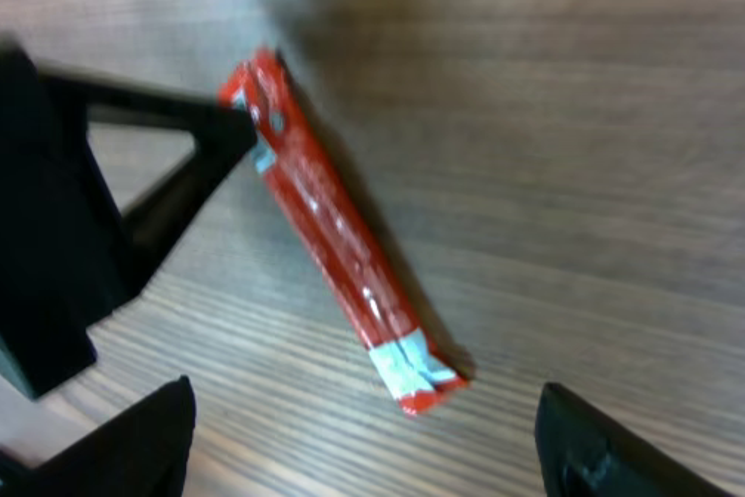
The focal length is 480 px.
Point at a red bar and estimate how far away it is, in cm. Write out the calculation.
Position in the image: (337, 253)
Opposite edges: (241, 65), (437, 403)
Span in pixels = √((437 − 241)² + (403 − 65)²) = 391 px
Actual span ≈ 15.2 cm
Distance from the camera = focal length × actual span ÷ span in pixels = 480 × 15.2 ÷ 391 = 18.7 cm
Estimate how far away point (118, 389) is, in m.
0.306
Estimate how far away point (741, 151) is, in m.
0.128
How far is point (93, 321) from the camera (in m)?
0.116
